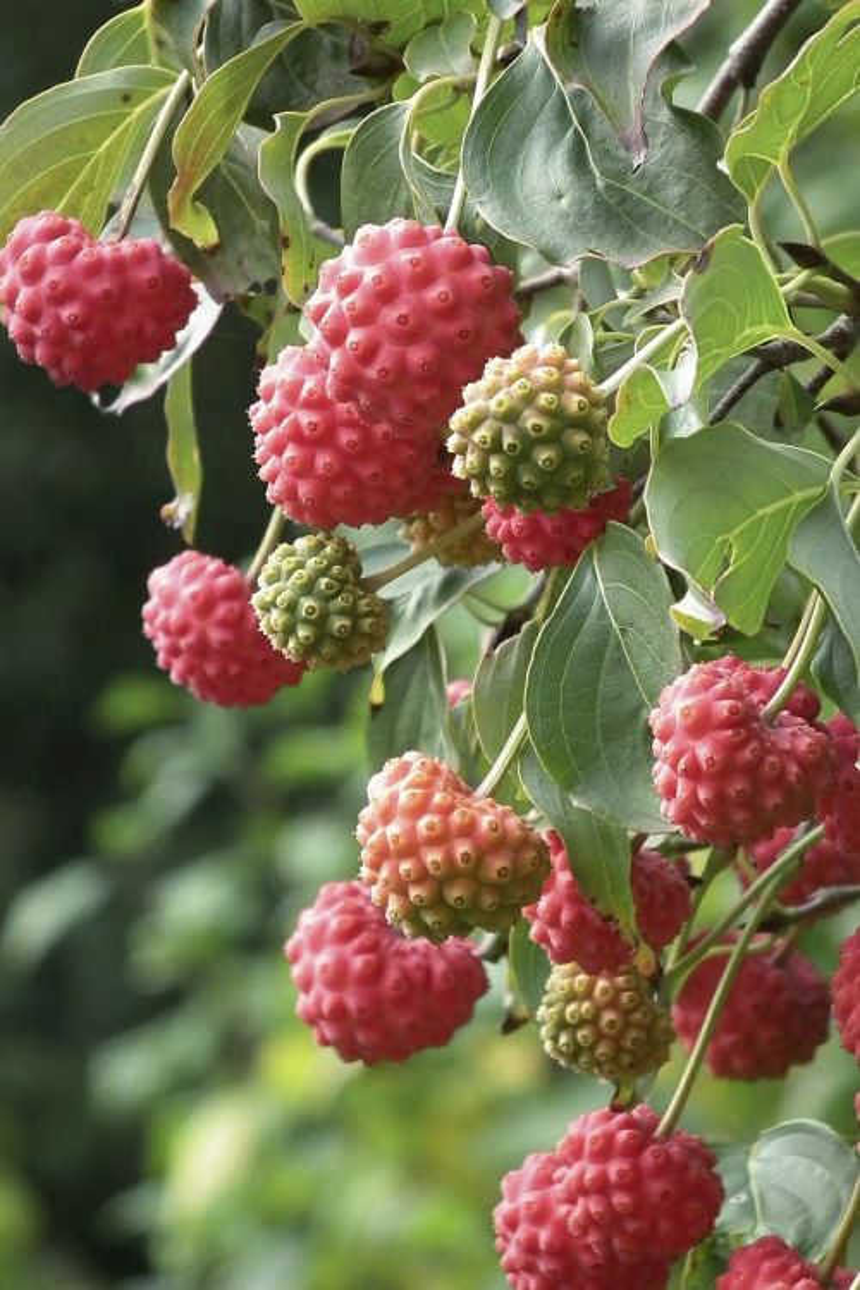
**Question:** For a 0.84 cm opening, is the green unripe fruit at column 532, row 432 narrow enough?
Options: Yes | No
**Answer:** No

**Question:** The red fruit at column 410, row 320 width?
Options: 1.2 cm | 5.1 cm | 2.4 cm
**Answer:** 2.4 cm

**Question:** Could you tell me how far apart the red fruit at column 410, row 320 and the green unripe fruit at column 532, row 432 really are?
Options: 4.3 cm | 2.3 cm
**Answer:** 2.3 cm

